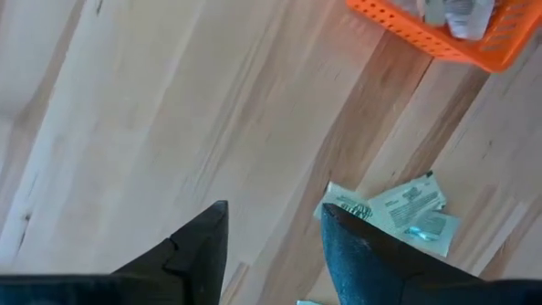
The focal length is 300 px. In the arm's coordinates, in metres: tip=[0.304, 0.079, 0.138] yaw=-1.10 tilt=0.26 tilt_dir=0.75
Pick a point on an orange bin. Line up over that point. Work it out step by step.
Orange bin: pixel (492, 53)
Spot straight below the gripper: (277, 173)
Gap right in the picture ~ 0.134 m
Gap up in the picture ~ 0.083 m
Picture right, in the arm's axes = (cos(yaw), sin(yaw)) = (cos(-1.10), sin(-1.10)) = (0.454, -0.891)
Picture up, in the arm's axes = (-sin(yaw), cos(yaw)) = (0.891, 0.454)
Move = gap right * picture right + gap up * picture up = 0.134 * (0.454, -0.891) + 0.083 * (0.891, 0.454) = (0.135, -0.082) m
New position = tip + move = (0.304, 0.079) + (0.135, -0.082) = (0.439, -0.003) m
Length of the move = sqrt(0.135**2 + (-0.082)**2) = 0.158 m
Lined up already (within 0.02 m)? 0.158 >= 0.02, so no
